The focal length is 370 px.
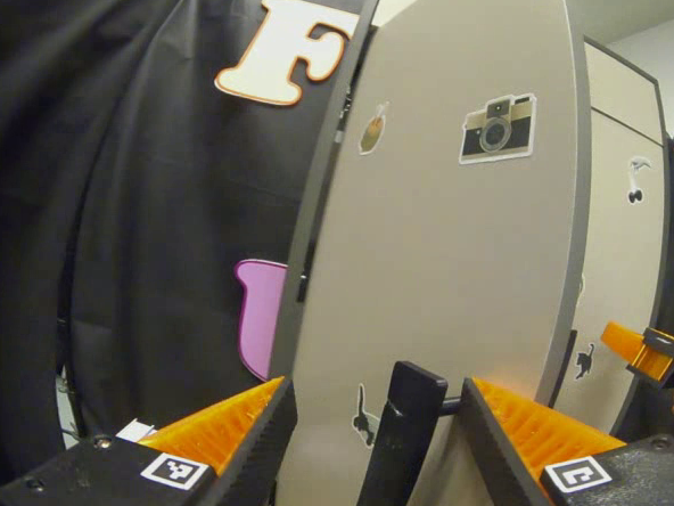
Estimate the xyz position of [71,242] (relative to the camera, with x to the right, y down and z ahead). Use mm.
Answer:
(-476, -8, 521)

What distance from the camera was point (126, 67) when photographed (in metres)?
0.485

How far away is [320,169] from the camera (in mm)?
362

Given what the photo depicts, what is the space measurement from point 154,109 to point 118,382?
1.969 feet

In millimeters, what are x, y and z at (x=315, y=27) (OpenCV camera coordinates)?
(-58, -509, 603)

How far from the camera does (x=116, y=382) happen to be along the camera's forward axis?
1.967ft

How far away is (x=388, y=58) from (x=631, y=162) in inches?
15.03

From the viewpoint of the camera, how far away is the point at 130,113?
54.2 centimetres

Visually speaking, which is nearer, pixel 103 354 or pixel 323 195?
pixel 323 195

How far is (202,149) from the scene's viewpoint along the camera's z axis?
0.595 meters

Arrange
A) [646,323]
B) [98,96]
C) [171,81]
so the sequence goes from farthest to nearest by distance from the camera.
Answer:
1. [171,81]
2. [98,96]
3. [646,323]

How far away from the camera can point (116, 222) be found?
22.42 inches

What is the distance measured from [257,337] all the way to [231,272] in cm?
14.3

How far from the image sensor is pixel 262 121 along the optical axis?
604mm

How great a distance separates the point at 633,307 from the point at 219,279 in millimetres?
664

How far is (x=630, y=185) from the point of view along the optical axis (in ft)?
1.222

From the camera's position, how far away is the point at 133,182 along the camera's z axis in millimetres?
572

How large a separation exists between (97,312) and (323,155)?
21.78 inches

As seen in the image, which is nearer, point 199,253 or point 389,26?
point 389,26

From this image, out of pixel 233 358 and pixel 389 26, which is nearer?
pixel 389 26

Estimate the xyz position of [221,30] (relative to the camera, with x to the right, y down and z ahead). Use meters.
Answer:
(-0.252, -0.495, 0.578)

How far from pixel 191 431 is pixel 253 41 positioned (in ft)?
2.392

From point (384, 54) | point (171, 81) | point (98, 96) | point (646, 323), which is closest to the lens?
point (384, 54)
